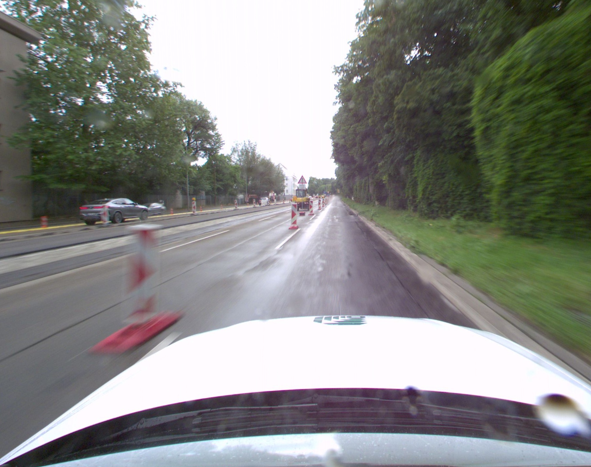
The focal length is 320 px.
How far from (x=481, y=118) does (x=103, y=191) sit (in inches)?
1748

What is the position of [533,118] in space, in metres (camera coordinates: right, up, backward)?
(5.55, 2.62, -6.51)

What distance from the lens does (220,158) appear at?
249 feet

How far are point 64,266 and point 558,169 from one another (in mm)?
12119

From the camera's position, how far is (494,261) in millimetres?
5550

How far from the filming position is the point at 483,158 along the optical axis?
8280mm

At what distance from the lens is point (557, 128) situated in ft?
20.6

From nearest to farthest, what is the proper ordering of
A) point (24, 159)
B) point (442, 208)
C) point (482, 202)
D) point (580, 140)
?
point (580, 140)
point (482, 202)
point (442, 208)
point (24, 159)

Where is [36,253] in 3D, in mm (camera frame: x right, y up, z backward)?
(-7755, -506, -10889)

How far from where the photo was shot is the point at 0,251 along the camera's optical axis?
1087 centimetres

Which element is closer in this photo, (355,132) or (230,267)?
(230,267)

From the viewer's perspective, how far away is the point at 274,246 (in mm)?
10404

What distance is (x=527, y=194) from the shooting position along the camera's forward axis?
6.91 meters

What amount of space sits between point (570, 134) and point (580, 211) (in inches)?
69.5

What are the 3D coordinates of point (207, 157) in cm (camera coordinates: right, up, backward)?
(-1771, 1578, -6714)

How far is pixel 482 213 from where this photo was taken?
478 inches

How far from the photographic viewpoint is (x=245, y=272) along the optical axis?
23.2 feet

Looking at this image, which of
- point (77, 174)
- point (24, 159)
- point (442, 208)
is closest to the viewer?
point (442, 208)

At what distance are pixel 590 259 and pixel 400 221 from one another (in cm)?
878

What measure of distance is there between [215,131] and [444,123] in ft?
188

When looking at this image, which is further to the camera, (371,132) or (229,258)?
(371,132)

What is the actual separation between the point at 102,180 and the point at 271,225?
29962mm

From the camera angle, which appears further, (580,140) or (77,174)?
(77,174)
